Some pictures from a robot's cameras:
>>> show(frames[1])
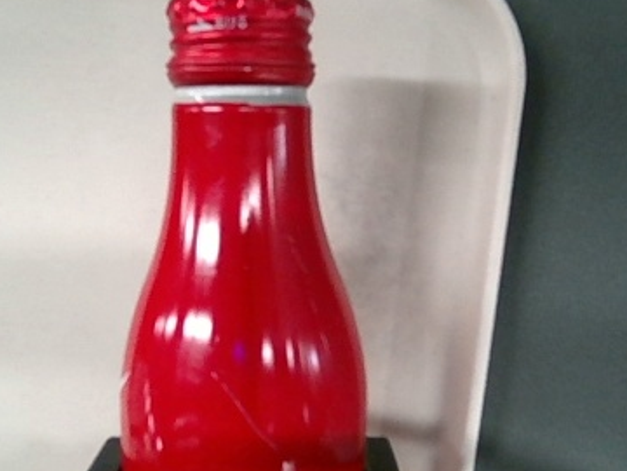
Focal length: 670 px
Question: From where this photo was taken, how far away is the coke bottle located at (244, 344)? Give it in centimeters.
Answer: around 11.2 cm

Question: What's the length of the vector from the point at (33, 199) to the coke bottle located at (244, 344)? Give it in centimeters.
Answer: around 12.5 cm

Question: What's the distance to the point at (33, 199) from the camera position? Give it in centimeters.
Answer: around 20.6 cm

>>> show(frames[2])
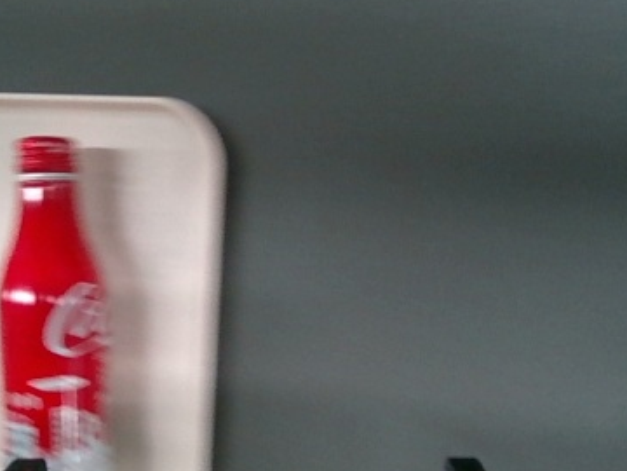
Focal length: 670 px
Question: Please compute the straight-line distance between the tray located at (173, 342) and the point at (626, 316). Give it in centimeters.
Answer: around 22.2 cm

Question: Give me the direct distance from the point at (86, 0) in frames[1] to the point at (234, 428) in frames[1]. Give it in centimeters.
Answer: around 15.0 cm

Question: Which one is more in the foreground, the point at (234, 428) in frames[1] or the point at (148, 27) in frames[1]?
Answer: the point at (234, 428) in frames[1]

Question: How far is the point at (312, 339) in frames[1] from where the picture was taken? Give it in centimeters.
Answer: around 11.7 cm

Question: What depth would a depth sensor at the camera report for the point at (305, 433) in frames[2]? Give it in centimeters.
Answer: around 34.0 cm

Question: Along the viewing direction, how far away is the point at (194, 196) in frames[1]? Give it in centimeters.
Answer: around 11.5 cm

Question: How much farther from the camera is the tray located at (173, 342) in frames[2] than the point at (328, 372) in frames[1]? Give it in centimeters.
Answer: 22.6 cm

